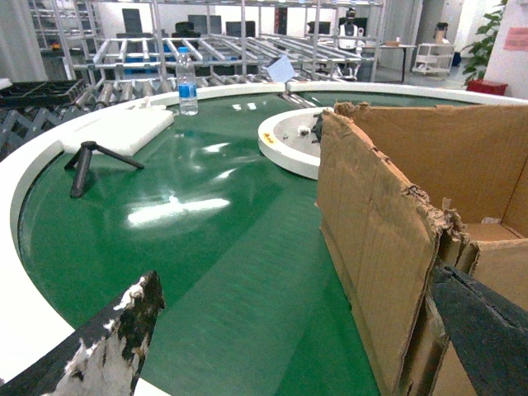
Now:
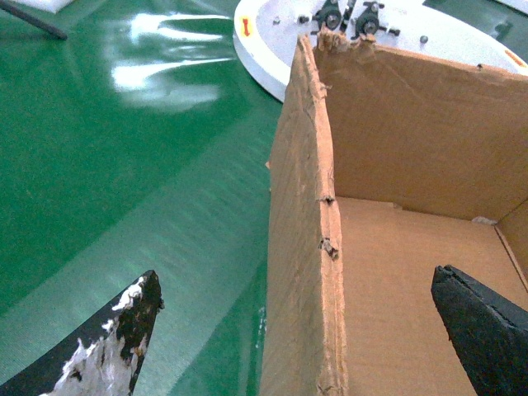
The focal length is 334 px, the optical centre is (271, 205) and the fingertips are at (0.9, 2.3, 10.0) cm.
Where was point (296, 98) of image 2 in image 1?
[333, 138]
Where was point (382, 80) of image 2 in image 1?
[379, 127]
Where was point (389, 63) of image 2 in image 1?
[381, 115]
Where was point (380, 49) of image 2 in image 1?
[372, 108]
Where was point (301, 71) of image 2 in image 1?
[332, 122]
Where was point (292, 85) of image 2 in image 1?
[327, 135]
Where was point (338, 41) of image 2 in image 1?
[348, 106]
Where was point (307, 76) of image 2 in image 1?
[337, 120]
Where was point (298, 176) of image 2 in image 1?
[349, 169]
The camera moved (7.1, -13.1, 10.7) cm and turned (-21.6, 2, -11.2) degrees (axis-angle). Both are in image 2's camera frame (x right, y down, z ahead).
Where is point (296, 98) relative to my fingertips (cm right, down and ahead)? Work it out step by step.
Match in image 1: (333, 138)
Lens distortion: small
With the camera's turn undone = (333, 138) rotated by (21.6, -2, 11.2) degrees = (357, 6)
Parallax in y = 6 − 98 = -92 px
Pixels from centre = 6 − 205 = -199 px
Depth = (focal length × move down − pixels from centre × move ahead) ÷ parallax = (334 × (-13.1) − (-199) × 10.7) ÷ (-92) = (-4375.4 − (-2129.3)) ÷ (-92) = -2246.1 ÷ (-92) = 24.4 cm
Right of the camera = (x − centre x) × depth ÷ focal length = (296 − 271) × 24.4 ÷ 334 = 1.8 cm
Down from the camera = (y − centre y) × depth ÷ focal length = (98 − 205) × 24.4 ÷ 334 = -7.8 cm
Offset = (right, down, depth) − fingertips = (1.8, -7.8, 24.4) − (0.9, 2.3, 10.0) = (0.9, -10.1, 14.4) cm
Would the fingertips close on that exact spot? no
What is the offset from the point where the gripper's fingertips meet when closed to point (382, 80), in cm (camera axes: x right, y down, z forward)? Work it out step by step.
Match in image 1: (379, 127)
Lens distortion: small
With the camera's turn undone = (379, 127) rotated by (21.6, -2, 11.2) degrees = (412, 4)
Parallax in y = 4 − 80 = -76 px
Pixels from centre = 4 − 205 = -201 px
Depth = (focal length × move down − pixels from centre × move ahead) ÷ parallax = (334 × (-13.1) − (-201) × 10.7) ÷ (-76) = (-4375.4 − (-2150.7)) ÷ (-76) = -2224.7 ÷ (-76) = 29.3 cm
Right of the camera = (x − centre x) × depth ÷ focal length = (382 − 271) × 29.3 ÷ 334 = 9.7 cm
Down from the camera = (y − centre y) × depth ÷ focal length = (80 − 205) × 29.3 ÷ 334 = -11.0 cm
Offset = (right, down, depth) − fingertips = (9.7, -11.0, 29.3) − (0.9, 2.3, 10.0) = (8.8, -13.3, 19.3) cm
Would the fingertips close on that exact spot? no
